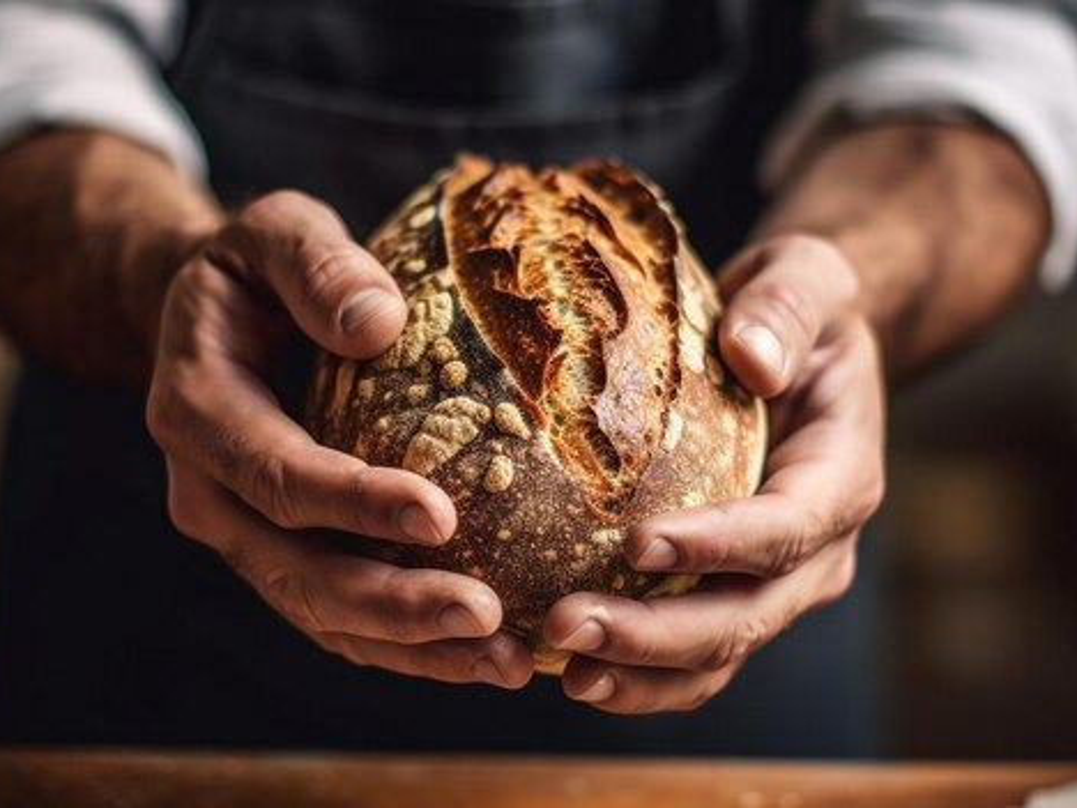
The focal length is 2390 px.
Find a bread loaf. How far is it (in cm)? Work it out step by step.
Location: (548, 378)
Edges: (493, 162), (562, 664)
Span in the image = √((562 - 493)² + (664 - 162)²) = 507 px
Actual span ≈ 13.5 cm
Depth = focal length × actual span / span in the image = 2390 × 13.5 / 507 = 63.6 cm
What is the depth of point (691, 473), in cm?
63.3
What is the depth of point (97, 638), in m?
0.91
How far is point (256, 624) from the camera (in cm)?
87.5
